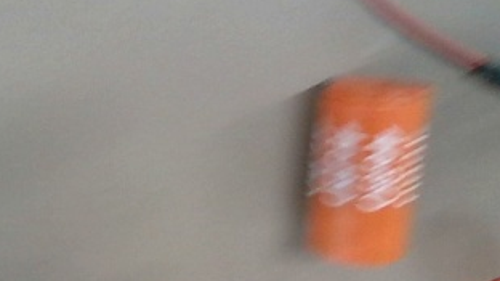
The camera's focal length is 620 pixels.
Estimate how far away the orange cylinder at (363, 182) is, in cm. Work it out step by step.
True span ≈ 8.2 cm
Edge pixels: (353, 264), (377, 79)
Apparent span = √((377 - 353)² + (264 - 79)²) = 187 px
Distance = focal length × true span / apparent span = 620 × 8.2 / 187 = 27.2 cm
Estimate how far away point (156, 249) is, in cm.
31.3
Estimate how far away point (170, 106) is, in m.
0.29
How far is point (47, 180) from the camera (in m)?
0.29
